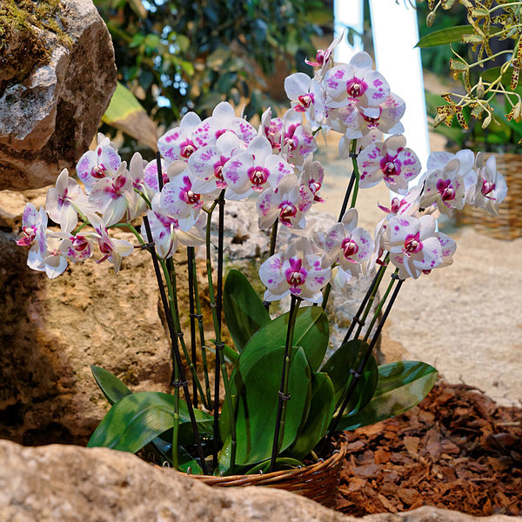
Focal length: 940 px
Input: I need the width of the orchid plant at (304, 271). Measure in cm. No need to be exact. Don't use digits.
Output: sixty centimetres
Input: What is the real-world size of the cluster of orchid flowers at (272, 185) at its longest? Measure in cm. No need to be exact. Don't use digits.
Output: sixty centimetres
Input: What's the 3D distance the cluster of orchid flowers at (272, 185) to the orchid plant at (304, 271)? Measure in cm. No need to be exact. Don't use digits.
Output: eleven centimetres
